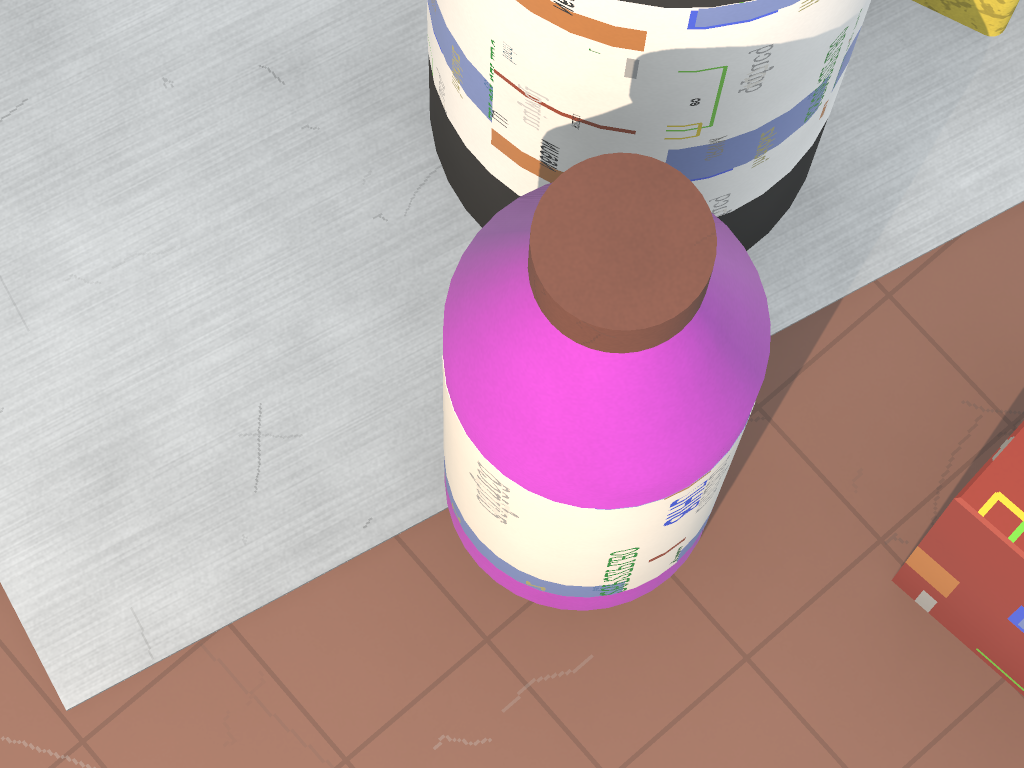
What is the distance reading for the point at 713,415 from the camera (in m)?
0.479

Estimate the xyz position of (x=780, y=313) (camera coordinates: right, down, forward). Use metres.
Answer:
(0.059, -0.016, 0.609)

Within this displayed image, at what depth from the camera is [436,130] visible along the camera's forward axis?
604 millimetres

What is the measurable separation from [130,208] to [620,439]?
0.180 metres

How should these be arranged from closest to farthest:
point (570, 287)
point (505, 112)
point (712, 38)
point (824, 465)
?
1. point (570, 287)
2. point (712, 38)
3. point (505, 112)
4. point (824, 465)

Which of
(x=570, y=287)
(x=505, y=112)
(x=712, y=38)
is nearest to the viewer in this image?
(x=570, y=287)

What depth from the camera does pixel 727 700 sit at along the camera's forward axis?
0.587 meters

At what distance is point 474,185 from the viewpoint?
0.593 metres

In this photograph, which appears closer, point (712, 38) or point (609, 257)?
point (609, 257)

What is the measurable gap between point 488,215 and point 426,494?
0.062 metres

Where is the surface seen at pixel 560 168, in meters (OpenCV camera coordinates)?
(0.010, -0.042, 0.545)

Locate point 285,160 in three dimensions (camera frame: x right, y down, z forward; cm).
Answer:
(-5.0, -5.0, 61.6)

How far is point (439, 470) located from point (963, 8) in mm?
157

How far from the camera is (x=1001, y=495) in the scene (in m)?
0.519

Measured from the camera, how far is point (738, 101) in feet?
1.665

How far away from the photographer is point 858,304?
0.611m

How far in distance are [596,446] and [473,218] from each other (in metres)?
0.149

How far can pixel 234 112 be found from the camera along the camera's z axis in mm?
619

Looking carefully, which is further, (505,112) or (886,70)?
(886,70)

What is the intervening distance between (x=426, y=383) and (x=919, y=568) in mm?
114

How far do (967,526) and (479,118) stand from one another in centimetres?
12.5

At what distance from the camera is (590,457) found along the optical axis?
47.7cm

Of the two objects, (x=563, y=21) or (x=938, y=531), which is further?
(x=938, y=531)
